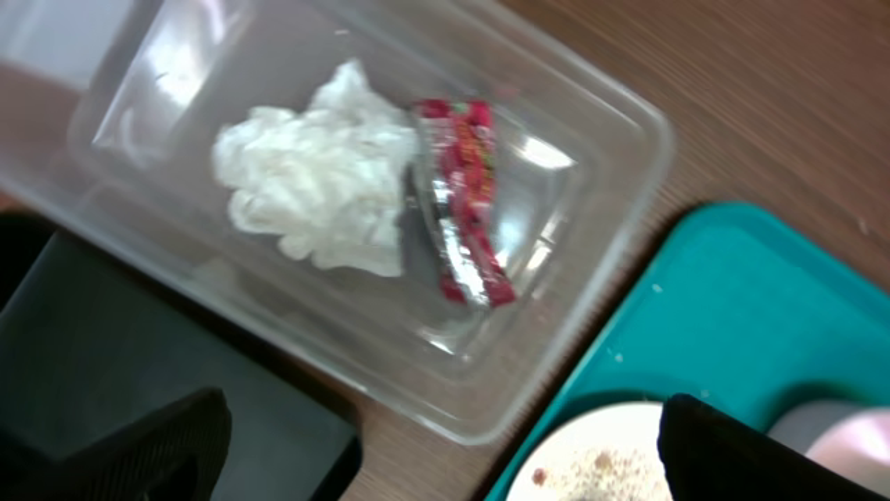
Looking down the gripper's axis, the fingertips are behind the teal serving tray at (x=748, y=324) by twenty centimetres.
Relative to the jaws, the side-to-side position of the teal serving tray at (x=748, y=324) is twenty-two centimetres right.
